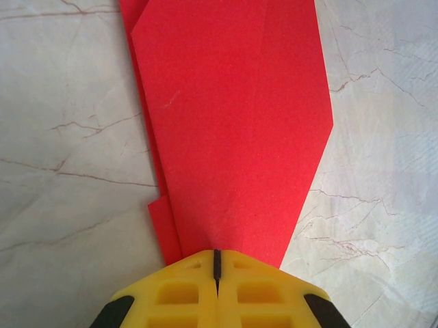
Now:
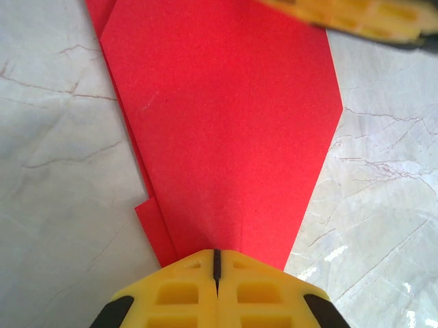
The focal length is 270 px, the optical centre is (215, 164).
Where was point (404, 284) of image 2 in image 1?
out of view
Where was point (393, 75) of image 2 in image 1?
[361, 161]
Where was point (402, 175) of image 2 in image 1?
[363, 253]
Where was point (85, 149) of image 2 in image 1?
[59, 231]
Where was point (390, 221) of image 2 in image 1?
[349, 298]
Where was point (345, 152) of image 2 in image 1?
[316, 231]
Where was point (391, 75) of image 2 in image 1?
[360, 161]
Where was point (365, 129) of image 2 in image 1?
[334, 210]
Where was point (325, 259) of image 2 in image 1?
out of view
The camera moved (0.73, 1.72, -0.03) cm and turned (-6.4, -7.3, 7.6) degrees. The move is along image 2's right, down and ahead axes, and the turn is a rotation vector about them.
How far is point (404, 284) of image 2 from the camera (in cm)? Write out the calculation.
Same point in image 1: out of view, so can't triangulate
Estimated depth ≈ 17.1 cm
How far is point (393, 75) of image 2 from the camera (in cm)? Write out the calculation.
Same point in image 1: (361, 161)
Lens distortion: small
With the camera's turn undone = (361, 161) rotated by (6.4, 7.3, -7.6) degrees = (407, 106)
Parallax in y = 106 - 75 = 31 px
Pixels from centre = 106 - 164 = -58 px
Depth = (focal length · move down - pixels from centre · move ahead) / parallax = (270 · 1.72 - (-58) · (-0.03)) / 31 = (464.4 - 1.74) / 31 = 462.66 / 31 = 14.9 cm
